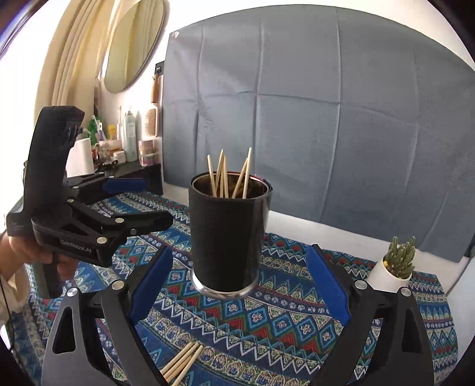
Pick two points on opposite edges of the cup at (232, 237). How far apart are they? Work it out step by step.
Real size ≈ 9.7 cm
Edges: (191, 235), (263, 239)
Size in the image = √((263 − 191)² + (239 − 235)²) = 72 px
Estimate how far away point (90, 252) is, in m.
0.084
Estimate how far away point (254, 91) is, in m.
0.414
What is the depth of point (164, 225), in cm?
14.7
